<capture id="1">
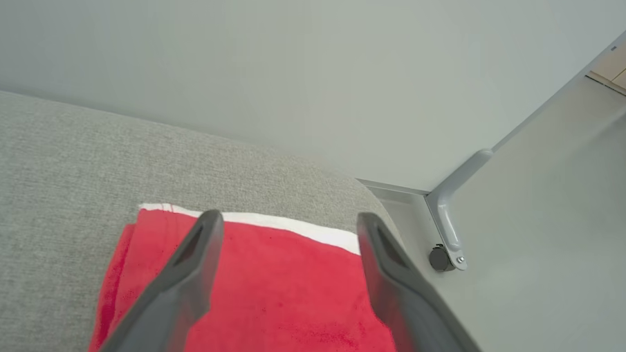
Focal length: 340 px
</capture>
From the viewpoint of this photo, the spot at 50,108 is 22 centimetres away.
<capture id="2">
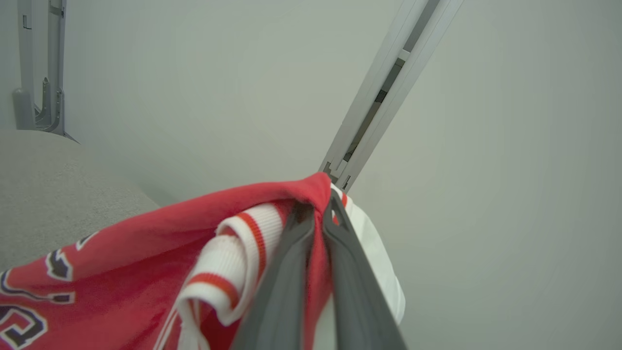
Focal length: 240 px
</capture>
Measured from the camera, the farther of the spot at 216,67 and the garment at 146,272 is the spot at 216,67.
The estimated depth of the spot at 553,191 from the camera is 39 centimetres.
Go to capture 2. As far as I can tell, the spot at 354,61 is 46 centimetres from the camera.
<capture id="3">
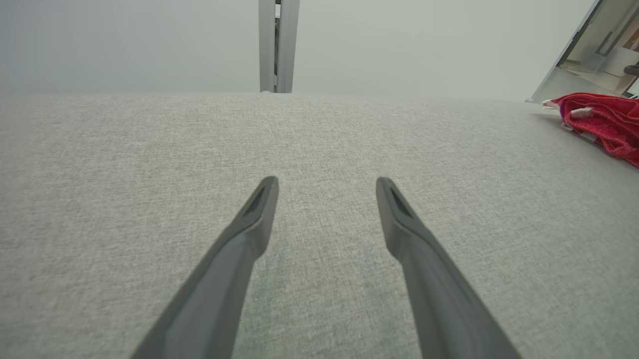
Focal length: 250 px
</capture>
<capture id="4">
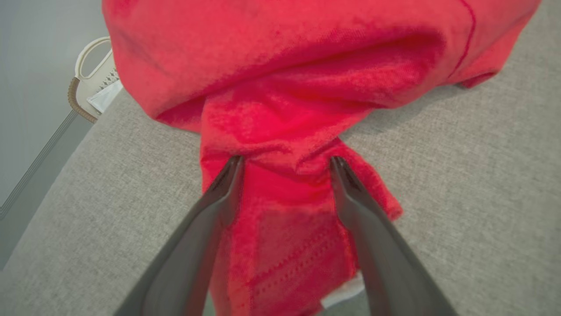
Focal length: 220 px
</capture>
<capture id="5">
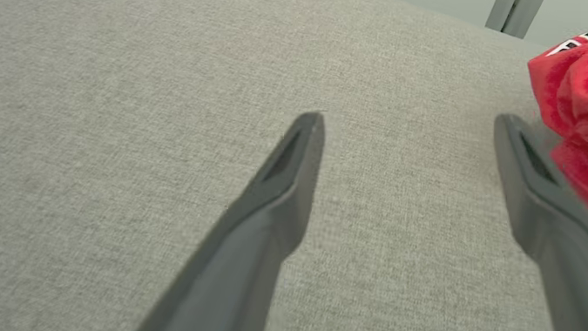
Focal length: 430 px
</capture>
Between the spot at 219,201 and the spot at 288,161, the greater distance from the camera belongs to the spot at 219,201.
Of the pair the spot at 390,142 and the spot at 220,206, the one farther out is the spot at 390,142.
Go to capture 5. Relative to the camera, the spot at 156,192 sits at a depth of 22 centimetres.
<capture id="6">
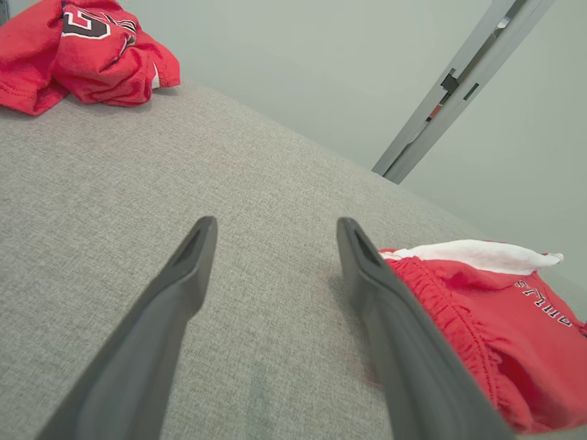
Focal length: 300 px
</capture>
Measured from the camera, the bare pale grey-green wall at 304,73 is 61 centimetres away.
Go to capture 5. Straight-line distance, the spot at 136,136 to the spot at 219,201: 6 centimetres.
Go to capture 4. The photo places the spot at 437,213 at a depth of 9 centimetres.
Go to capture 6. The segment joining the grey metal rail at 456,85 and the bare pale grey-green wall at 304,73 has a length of 30 centimetres.
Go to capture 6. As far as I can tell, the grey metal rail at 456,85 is 59 centimetres from the camera.
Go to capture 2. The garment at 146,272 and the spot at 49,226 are 28 centimetres apart.
